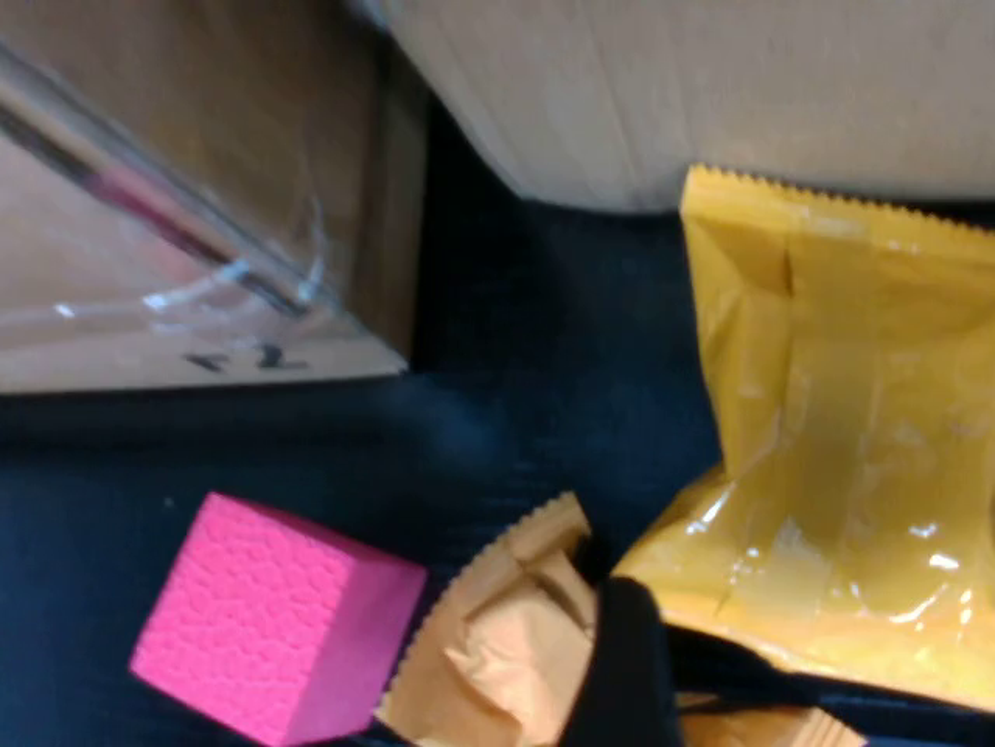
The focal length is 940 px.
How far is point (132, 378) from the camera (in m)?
0.252
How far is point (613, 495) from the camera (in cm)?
22.2
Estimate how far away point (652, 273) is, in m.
0.235
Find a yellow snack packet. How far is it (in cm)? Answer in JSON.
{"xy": [823, 467], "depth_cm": 18.4}
